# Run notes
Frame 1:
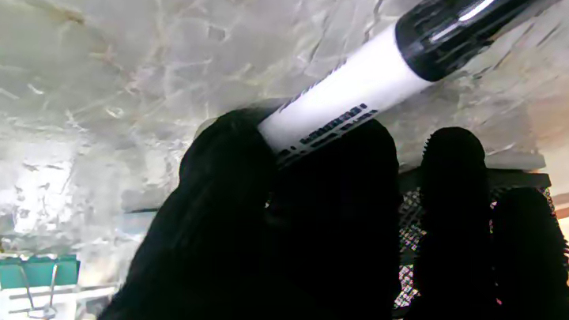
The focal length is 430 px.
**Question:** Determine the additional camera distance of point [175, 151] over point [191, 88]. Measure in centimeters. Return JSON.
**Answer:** {"value_cm": 4.5}

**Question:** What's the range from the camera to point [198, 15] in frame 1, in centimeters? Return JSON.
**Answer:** {"value_cm": 7.8}

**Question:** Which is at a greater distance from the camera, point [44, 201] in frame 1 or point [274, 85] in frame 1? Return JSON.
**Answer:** {"value": "point [44, 201] in frame 1"}

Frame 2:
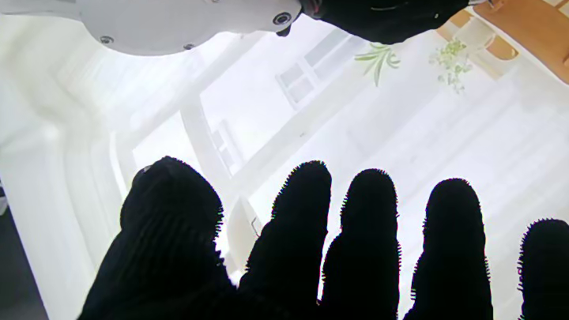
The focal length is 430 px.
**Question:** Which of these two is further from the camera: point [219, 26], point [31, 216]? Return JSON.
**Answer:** {"value": "point [31, 216]"}

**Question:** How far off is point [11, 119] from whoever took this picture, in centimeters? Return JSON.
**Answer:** {"value_cm": 115.8}

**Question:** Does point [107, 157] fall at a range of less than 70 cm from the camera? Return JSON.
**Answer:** {"value": false}

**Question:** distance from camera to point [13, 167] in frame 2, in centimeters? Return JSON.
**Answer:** {"value_cm": 112.8}

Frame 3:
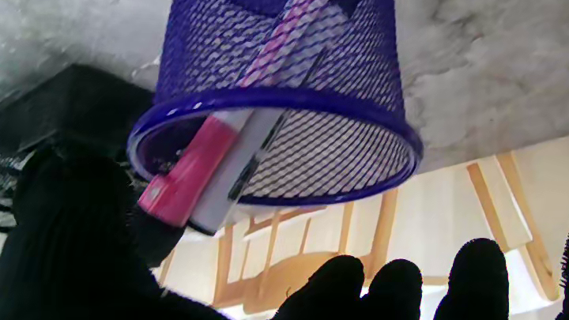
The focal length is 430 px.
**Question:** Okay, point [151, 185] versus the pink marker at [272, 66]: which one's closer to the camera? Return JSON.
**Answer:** {"value": "pink marker at [272, 66]"}

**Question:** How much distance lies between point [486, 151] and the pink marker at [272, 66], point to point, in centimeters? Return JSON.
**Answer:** {"value_cm": 31.9}

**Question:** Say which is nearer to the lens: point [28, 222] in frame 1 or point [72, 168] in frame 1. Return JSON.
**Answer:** {"value": "point [72, 168] in frame 1"}

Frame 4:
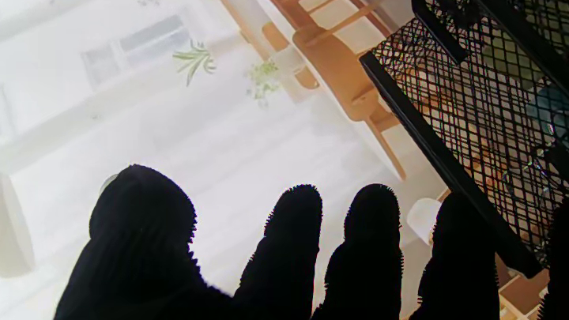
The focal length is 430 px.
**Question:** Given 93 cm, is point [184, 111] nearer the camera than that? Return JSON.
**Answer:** {"value": true}

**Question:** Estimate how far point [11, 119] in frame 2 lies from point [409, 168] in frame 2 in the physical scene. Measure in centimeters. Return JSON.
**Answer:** {"value_cm": 103.7}

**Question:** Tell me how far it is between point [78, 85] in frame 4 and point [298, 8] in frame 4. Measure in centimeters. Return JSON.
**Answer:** {"value_cm": 33.1}

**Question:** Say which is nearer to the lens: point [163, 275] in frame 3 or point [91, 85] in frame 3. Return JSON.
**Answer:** {"value": "point [91, 85] in frame 3"}

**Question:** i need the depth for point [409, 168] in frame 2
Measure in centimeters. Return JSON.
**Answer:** {"value_cm": 51.0}

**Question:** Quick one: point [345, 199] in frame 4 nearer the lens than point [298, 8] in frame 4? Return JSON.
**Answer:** {"value": true}

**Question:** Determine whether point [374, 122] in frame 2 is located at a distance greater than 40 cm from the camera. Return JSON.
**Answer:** {"value": true}

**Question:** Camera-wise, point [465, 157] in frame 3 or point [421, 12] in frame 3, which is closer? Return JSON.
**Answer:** {"value": "point [421, 12] in frame 3"}

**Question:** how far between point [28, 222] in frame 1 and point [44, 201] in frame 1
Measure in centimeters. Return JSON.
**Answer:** {"value_cm": 5.0}

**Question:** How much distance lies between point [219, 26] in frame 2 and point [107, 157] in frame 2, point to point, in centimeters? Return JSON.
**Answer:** {"value_cm": 71.9}

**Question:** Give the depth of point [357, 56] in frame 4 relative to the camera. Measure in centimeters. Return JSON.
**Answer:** {"value_cm": 58.2}

